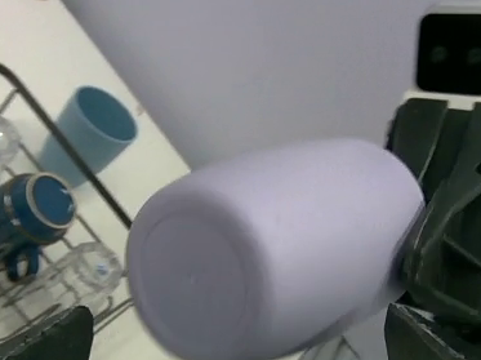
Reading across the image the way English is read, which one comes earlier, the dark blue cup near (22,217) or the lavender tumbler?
the dark blue cup

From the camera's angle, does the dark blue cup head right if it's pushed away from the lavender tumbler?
no

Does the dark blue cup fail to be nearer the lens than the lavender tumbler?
yes

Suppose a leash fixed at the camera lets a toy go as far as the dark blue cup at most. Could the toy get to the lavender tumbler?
yes

